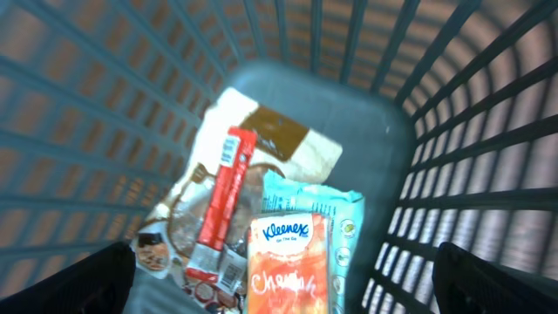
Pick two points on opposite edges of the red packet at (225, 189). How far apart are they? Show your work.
Physical size ≈ 15.7 cm
Edge pixels: (200, 279), (243, 130)
Apparent size = √((243 - 200)² + (279 - 130)²) = 155 px
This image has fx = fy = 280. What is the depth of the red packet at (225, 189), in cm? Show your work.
Distance = focal length · physical size / apparent size = 280 · 15.7 / 155 = 28.4 cm
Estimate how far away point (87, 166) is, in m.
0.21
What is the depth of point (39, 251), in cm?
20.1
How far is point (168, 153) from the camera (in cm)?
29.6
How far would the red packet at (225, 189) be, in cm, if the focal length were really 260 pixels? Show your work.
Distance = focal length · physical size / apparent size = 260 · 15.7 / 155 = 26.3 cm
